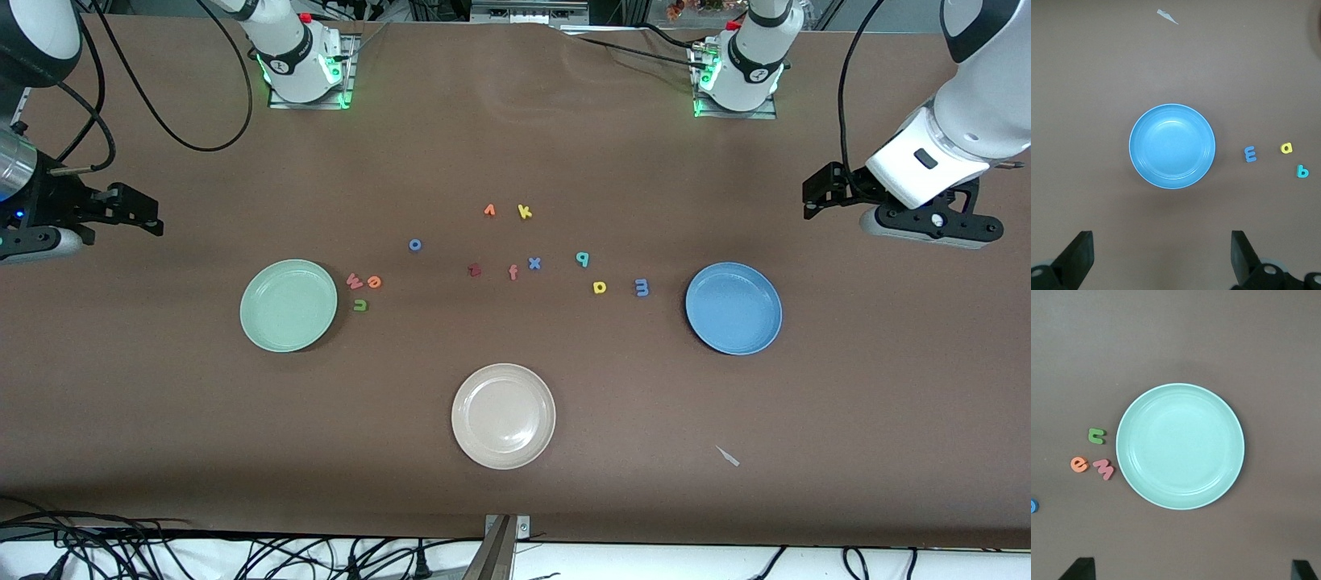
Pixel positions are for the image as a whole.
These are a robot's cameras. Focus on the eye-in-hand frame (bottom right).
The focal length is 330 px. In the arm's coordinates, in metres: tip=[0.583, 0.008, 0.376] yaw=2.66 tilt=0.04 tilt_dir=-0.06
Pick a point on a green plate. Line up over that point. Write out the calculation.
Green plate: pixel (1180, 447)
Going straight down, the gripper lands at: (1217, 452)
Offset right in the image ~ -0.059 m
Offset up in the image ~ 0.010 m
Image right, in the arm's axes = (cos(yaw), sin(yaw)) = (cos(2.66), sin(2.66)) = (-0.886, 0.463)
Image up, in the arm's axes = (-sin(yaw), cos(yaw)) = (-0.463, -0.886)
Move = offset right * image right + offset up * image up = -0.059 * (-0.886, 0.463) + 0.010 * (-0.463, -0.886) = (0.048, -0.036) m
Goal = tip + move = (0.583, 0.008) + (0.048, -0.036) = (0.631, -0.028) m
Length of the move = sqrt(0.048**2 + (-0.036)**2) = 0.060 m
Lined up before moving (within 0.02 m)? 0.060 >= 0.02, so no
